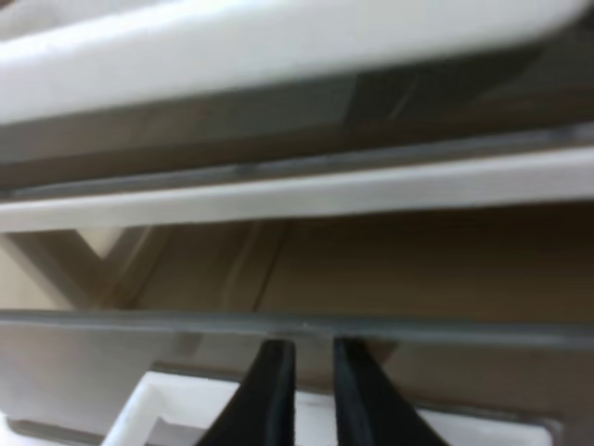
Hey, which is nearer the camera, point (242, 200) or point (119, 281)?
Point (242, 200)
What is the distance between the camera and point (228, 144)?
0.127 metres
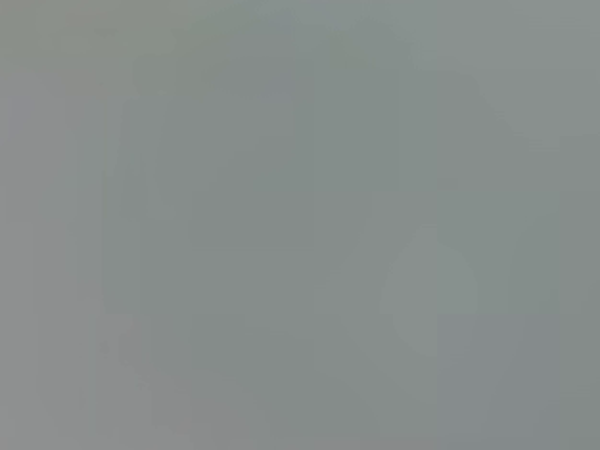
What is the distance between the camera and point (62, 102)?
0.333 metres
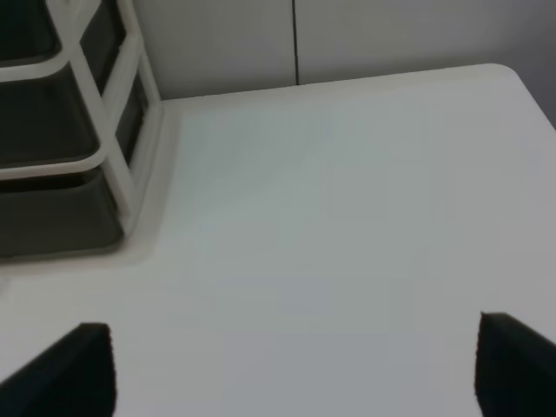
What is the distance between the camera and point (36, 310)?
0.475 metres
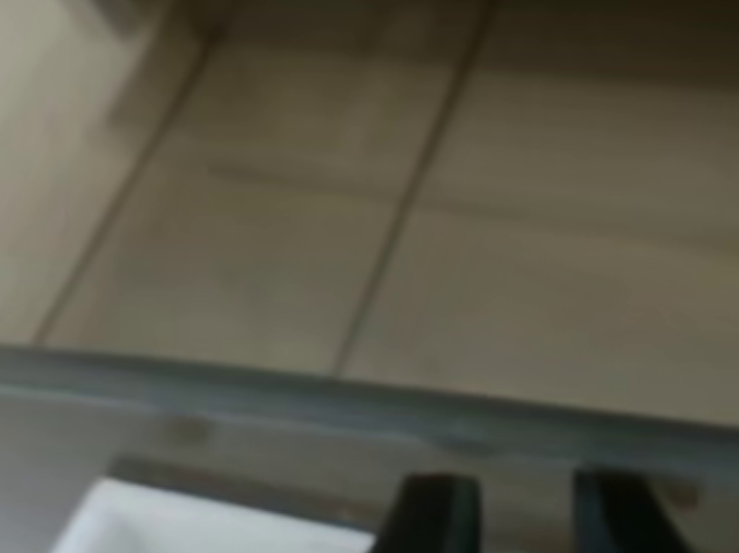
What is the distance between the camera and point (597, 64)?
0.282 metres
